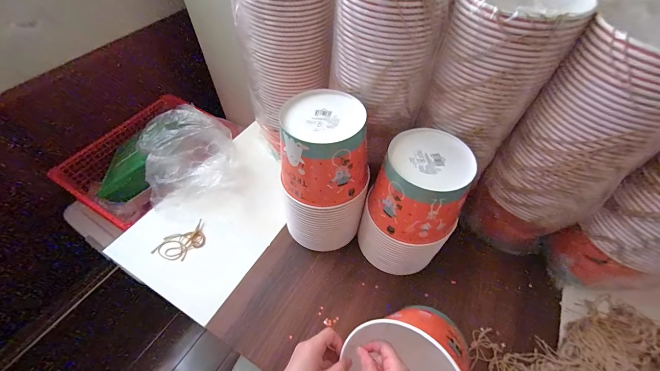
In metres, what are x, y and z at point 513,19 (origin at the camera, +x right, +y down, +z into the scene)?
(0.212, -0.192, 0.333)

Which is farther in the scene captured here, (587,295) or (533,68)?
(587,295)

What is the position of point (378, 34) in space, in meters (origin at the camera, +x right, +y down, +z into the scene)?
(0.065, -0.202, 0.385)

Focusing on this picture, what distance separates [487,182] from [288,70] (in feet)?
1.424

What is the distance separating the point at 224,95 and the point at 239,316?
3.127ft

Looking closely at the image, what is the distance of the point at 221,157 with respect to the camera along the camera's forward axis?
2.149 ft

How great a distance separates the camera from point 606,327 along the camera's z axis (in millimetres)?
510

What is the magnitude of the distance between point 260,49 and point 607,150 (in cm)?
55.1

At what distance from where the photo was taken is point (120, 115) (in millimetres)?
968

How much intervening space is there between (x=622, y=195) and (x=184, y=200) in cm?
76.9

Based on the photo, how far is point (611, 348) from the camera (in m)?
0.472

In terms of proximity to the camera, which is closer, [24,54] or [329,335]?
[329,335]

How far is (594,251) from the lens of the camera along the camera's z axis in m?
0.502

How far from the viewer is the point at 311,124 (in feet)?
1.425

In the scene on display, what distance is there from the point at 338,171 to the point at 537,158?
1.010ft

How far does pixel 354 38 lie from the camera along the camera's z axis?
414mm

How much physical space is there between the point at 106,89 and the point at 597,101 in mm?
1169

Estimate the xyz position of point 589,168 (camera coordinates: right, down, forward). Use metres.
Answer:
(0.363, -0.024, 0.404)

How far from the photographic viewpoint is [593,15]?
344 mm

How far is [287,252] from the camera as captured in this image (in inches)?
23.91

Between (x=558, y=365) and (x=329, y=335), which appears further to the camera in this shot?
(x=558, y=365)

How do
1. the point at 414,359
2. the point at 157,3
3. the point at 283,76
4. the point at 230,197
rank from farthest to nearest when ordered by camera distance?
the point at 157,3 → the point at 230,197 → the point at 283,76 → the point at 414,359

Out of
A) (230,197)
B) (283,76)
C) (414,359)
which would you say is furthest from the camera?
(230,197)
